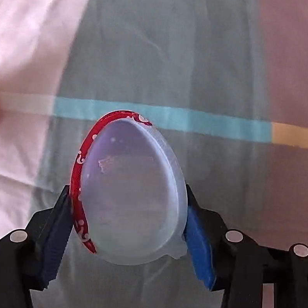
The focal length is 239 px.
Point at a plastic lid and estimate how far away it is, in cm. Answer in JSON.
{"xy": [131, 188], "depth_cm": 10.4}
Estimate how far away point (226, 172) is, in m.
0.14
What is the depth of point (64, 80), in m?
0.18
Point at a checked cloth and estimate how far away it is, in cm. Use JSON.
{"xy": [208, 17], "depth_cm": 17.2}
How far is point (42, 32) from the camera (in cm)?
19.5
